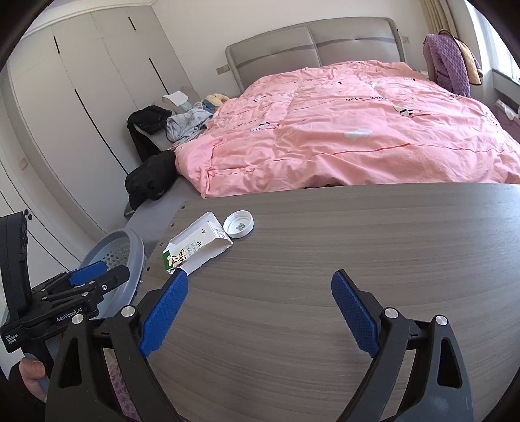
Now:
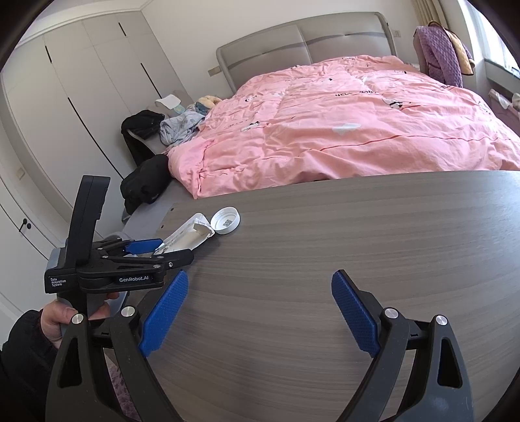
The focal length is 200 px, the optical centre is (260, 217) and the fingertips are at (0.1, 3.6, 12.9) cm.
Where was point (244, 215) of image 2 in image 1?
[256, 217]
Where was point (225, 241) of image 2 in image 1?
[236, 243]
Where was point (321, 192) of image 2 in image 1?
[335, 198]
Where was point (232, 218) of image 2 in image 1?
[246, 222]
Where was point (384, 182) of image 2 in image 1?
[397, 191]
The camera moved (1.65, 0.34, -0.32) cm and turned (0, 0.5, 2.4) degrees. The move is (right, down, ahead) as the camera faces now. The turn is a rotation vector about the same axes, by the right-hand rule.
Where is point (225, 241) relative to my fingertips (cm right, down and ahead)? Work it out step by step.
In image 1: (236, 243)
Lens distortion: too large to triangulate
Estimated depth ≈ 24.8 cm
Right of the camera = (x - centre x) * depth / focal length = (225 - 260) * 24.8 / 200 = -4.3 cm
Down from the camera = (y - centre y) * depth / focal length = (241 - 217) * 24.8 / 200 = 3.0 cm
Offset = (right, down, depth) - fingertips = (-4.3, 3.0, 24.8) - (0.1, 3.6, 12.9) = (-4.4, -0.6, 11.9) cm
Between the fingers? no
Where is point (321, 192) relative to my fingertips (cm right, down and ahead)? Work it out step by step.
In image 1: (335, 198)
Lens distortion: too large to triangulate
Estimated depth ≈ 24.0 cm
Right of the camera ≈ 7.7 cm
Down from the camera ≈ -3.1 cm
Offset = (right, down, depth) - fingertips = (7.7, -3.1, 24.0) - (0.1, 3.6, 12.9) = (7.6, -6.7, 11.1) cm
Between the fingers? no
